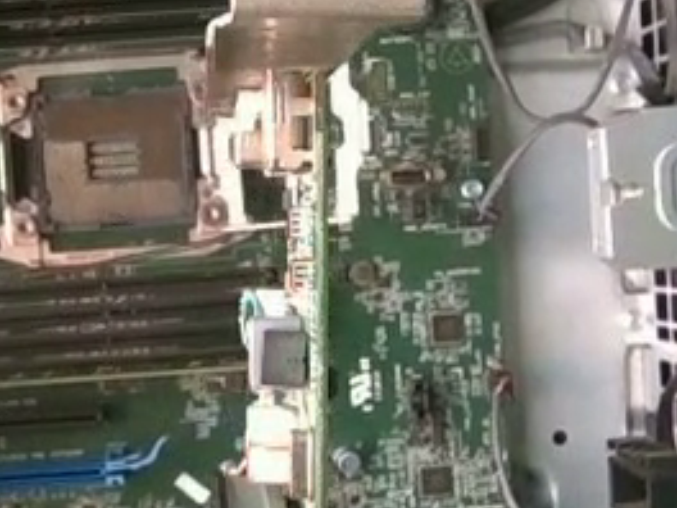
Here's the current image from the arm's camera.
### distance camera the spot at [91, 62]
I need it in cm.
37.3

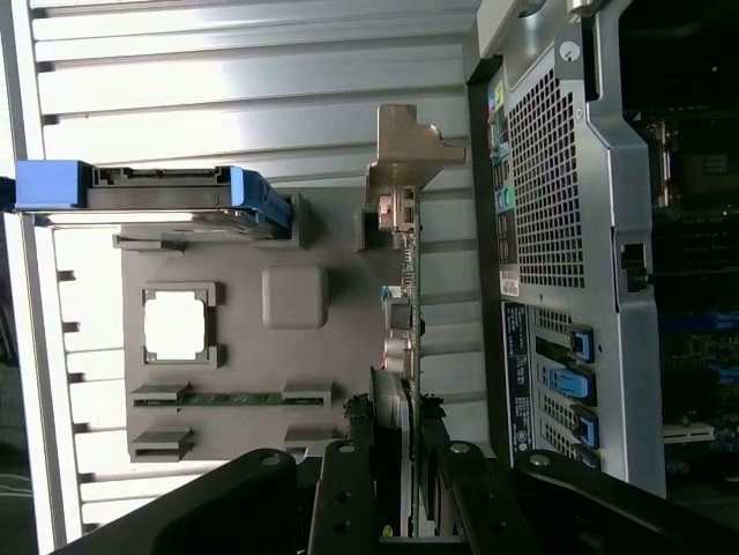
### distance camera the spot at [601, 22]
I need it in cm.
19.6

